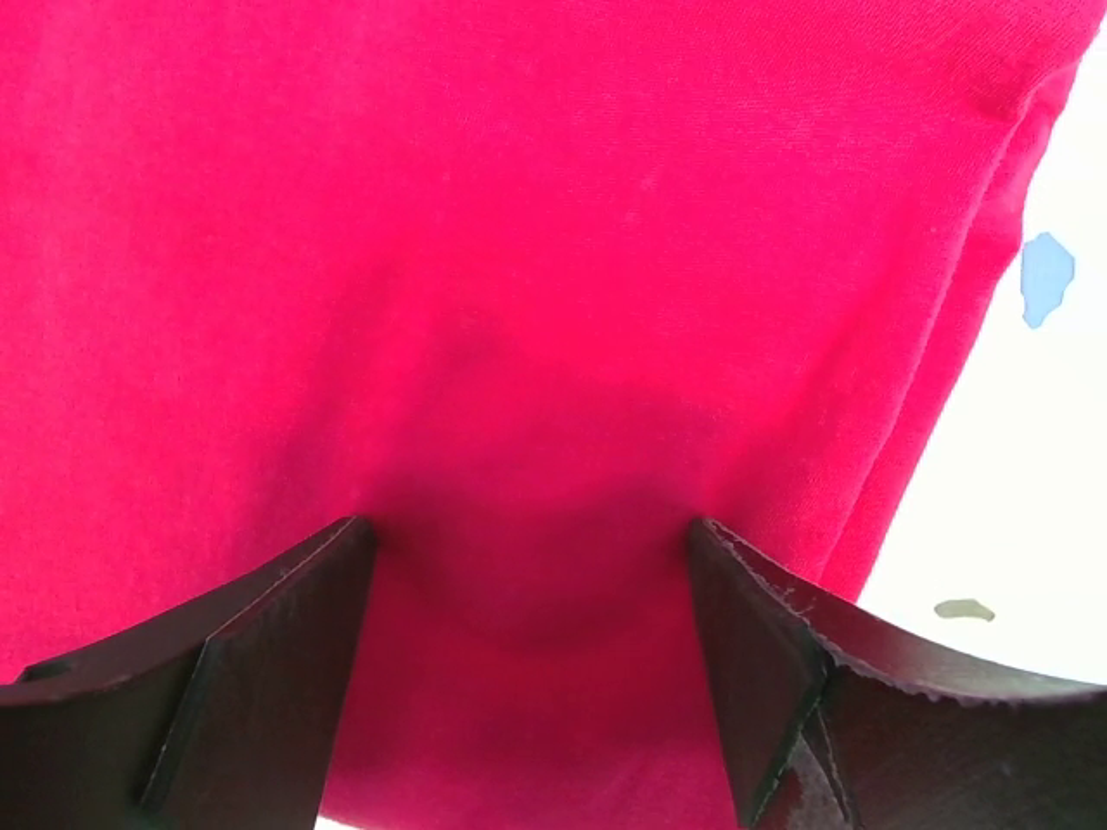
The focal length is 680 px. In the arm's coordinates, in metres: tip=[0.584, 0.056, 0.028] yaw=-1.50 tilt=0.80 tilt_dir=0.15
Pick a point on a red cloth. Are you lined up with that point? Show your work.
Red cloth: pixel (519, 258)
Where the gripper would land, going straight down: (527, 531)
Error right in the picture ~ -0.001 m
Error up in the picture ~ 0.058 m
Picture right, in the arm's axes = (cos(yaw), sin(yaw)) = (cos(-1.50), sin(-1.50)) = (0.071, -0.997)
Picture up, in the arm's axes = (-sin(yaw), cos(yaw)) = (0.997, 0.071)
Move = error right * picture right + error up * picture up = -0.001 * (0.071, -0.997) + 0.058 * (0.997, 0.071) = (0.058, 0.005) m
Target = tip + move = (0.584, 0.056) + (0.058, 0.005) = (0.642, 0.061) m
Length of the move = sqrt(0.058**2 + 0.005**2) = 0.058 m
Lined up (within 0.02 m)? 0.058 >= 0.02, so no
